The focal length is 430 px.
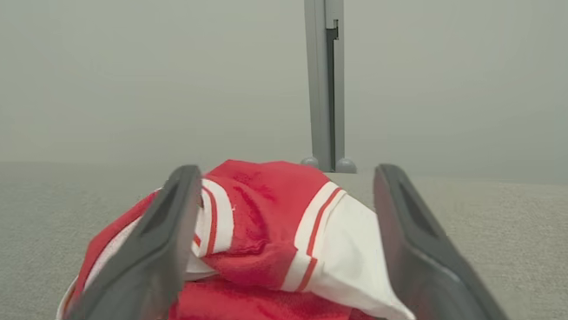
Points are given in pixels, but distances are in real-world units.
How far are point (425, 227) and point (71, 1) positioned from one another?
93.0cm

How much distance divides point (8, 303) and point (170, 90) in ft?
1.99

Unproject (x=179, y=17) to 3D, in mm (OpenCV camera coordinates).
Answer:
(-199, -270, 796)

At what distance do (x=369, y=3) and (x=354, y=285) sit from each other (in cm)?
58.8

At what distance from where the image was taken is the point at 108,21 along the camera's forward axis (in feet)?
2.72

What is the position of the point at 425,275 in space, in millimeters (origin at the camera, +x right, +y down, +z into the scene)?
(25, 20, 78)

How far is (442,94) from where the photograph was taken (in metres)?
0.74

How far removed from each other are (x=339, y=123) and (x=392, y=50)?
0.548 feet

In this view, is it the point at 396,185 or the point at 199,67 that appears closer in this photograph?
the point at 396,185

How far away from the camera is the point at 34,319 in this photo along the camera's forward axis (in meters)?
0.29

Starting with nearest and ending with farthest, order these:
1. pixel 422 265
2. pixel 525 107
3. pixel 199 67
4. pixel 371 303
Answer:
pixel 422 265 < pixel 371 303 < pixel 525 107 < pixel 199 67

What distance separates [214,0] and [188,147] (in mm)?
307

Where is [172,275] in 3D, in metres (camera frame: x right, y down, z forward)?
(-0.021, 0.022, 0.082)

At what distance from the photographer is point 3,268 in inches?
13.54

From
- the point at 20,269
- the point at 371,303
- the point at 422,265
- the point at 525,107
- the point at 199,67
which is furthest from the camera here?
the point at 199,67

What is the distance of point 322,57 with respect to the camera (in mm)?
770

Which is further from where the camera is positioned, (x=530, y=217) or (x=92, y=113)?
(x=92, y=113)

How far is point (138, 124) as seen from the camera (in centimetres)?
91.0

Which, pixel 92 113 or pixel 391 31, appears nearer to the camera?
pixel 391 31

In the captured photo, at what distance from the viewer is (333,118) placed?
825 millimetres

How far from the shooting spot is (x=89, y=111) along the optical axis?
92.3 centimetres

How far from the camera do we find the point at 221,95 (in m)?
0.84

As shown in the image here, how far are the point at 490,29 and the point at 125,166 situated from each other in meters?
0.59
